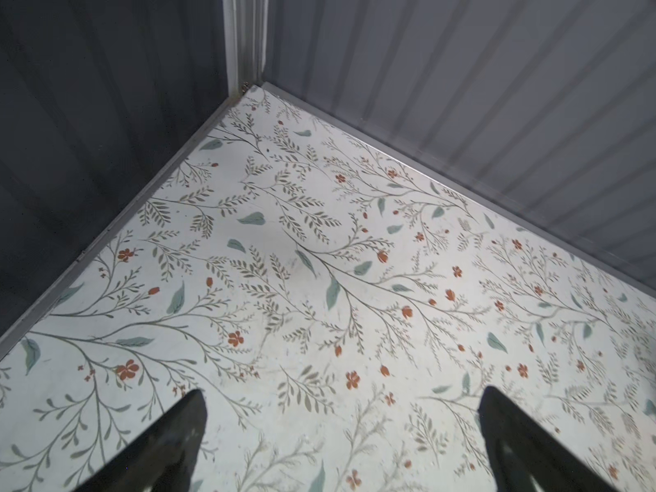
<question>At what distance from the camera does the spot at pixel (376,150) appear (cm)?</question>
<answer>Looks like 46.4 cm.</answer>
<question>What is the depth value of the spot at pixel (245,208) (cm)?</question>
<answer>Estimated at 35.2 cm.</answer>
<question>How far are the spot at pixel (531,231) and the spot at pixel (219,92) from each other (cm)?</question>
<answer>About 57.4 cm apart.</answer>
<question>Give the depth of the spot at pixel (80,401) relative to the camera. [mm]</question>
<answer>238 mm.</answer>
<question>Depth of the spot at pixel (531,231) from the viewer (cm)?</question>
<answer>The spot at pixel (531,231) sits about 47.2 cm away.</answer>
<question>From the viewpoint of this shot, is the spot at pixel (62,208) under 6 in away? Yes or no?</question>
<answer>no</answer>
